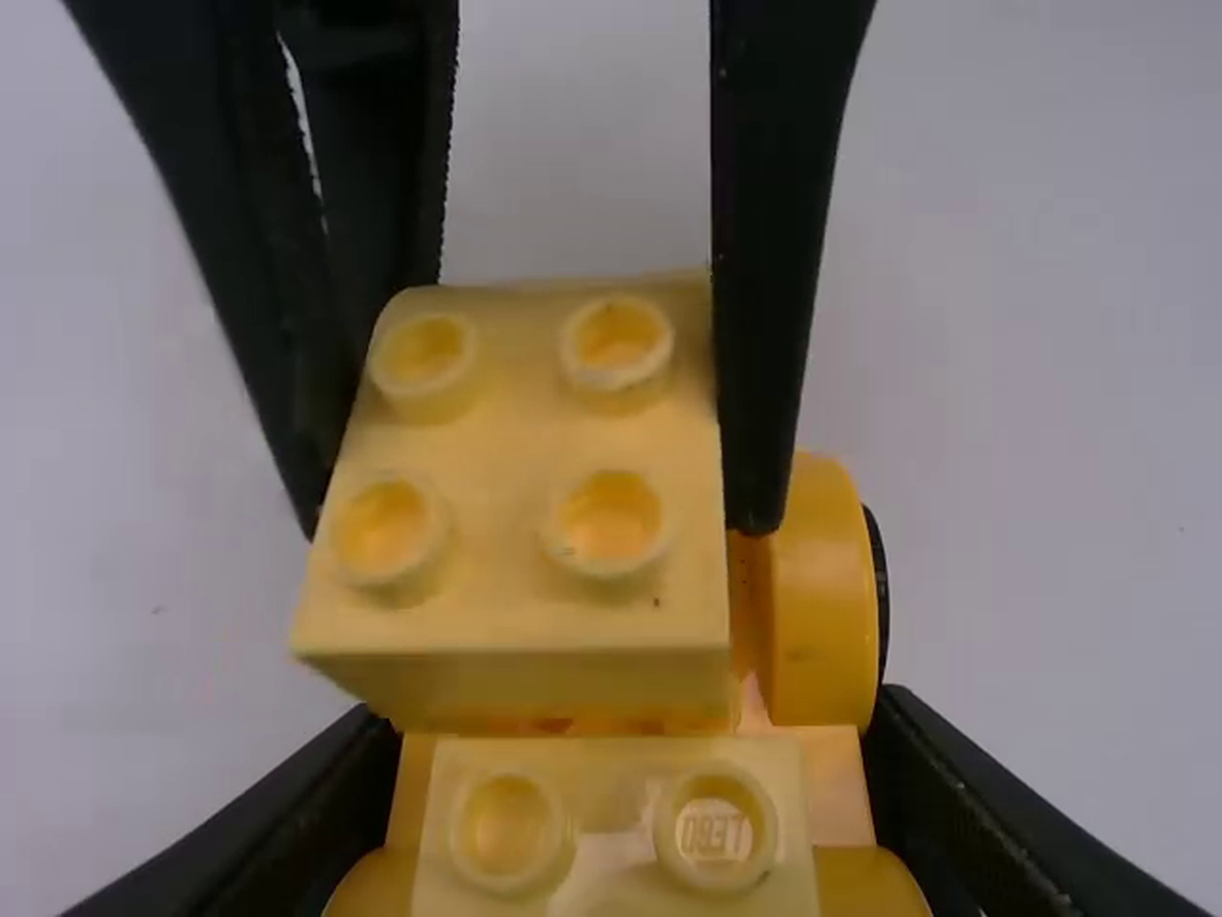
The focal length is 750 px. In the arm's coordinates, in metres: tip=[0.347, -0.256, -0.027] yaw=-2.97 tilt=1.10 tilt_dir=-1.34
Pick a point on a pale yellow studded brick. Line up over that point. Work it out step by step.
Pale yellow studded brick: pixel (611, 828)
Spot straight below the gripper: (631, 736)
Error right in the image ≈ 0.001 m
Error up in the image ≈ -0.015 m
Image right, in the arm's axes = (cos(yaw), sin(yaw)) = (cos(-2.97), sin(-2.97)) = (-0.985, -0.171)
Image up, in the arm's axes = (-sin(yaw), cos(yaw)) = (0.171, -0.985)
Move = error right · image right + error up · image up = 0.001 · (-0.985, -0.171) + (-0.015) · (0.171, -0.985) = (-0.004, 0.015) m
New position = tip + move = (0.347, -0.256) + (-0.004, 0.015) = (0.343, -0.241) m
Distance to move = √((-0.004)² + 0.015²) = 0.016 m
Already lined up (within 0.02 m)? 0.016 < 0.02, so yes
